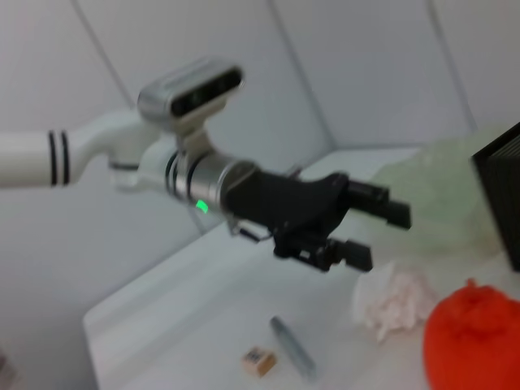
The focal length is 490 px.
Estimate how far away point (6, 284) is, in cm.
82.6
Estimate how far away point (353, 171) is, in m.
0.882
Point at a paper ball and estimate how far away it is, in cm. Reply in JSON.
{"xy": [394, 301], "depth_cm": 41.8}
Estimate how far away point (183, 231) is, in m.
0.957
